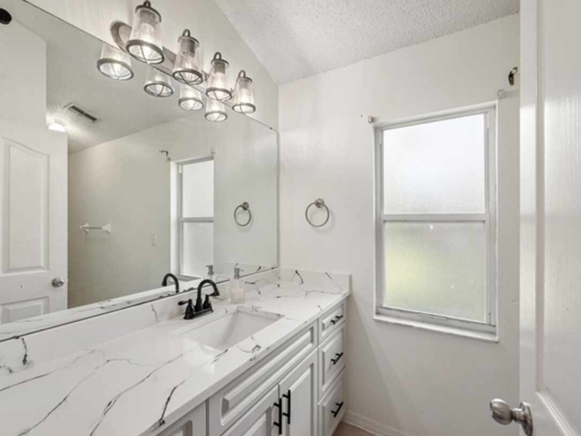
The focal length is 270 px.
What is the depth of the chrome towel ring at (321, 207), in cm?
185.8
